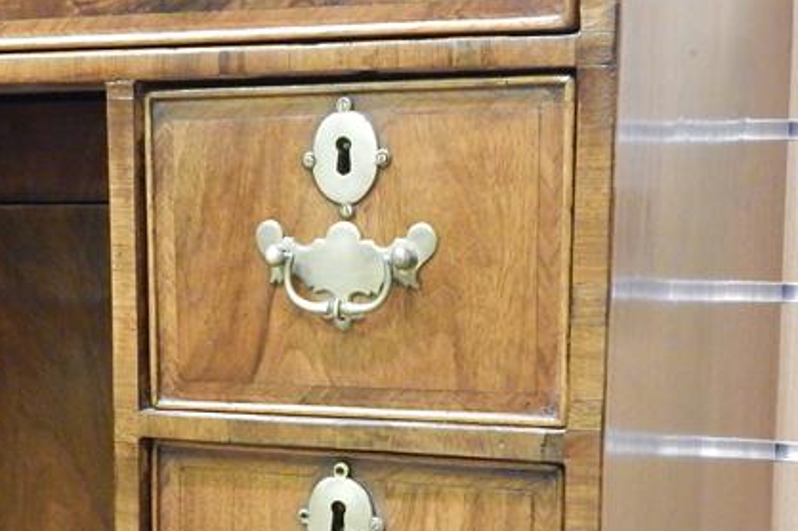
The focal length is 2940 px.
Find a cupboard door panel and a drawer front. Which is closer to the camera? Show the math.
Cupboard door panel: at (31, 518), depth ≈ 169.1 cm
Drawer front: at (401, 325), depth ≈ 136.1 cm
Compare the depths: 136.1 < 169.1
Closer: drawer front
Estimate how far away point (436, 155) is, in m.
1.340
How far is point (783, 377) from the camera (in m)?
1.676
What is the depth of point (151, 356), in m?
1.417
